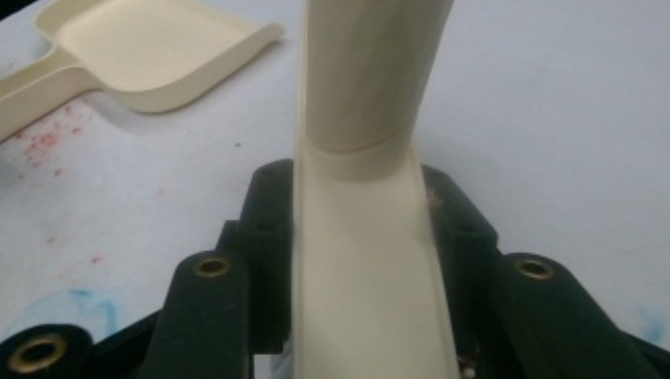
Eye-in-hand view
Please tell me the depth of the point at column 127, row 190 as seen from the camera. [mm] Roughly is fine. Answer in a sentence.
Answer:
I'd estimate 210 mm.
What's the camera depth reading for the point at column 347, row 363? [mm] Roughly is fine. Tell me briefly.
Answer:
Somewhere near 71 mm.
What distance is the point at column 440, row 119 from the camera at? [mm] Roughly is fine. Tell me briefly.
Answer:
Looks like 219 mm.
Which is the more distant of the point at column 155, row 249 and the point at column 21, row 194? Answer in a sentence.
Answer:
The point at column 21, row 194 lies farther out.
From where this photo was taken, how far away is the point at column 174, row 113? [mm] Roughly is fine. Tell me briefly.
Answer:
Roughly 245 mm.
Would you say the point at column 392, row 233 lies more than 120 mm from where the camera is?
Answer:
nope
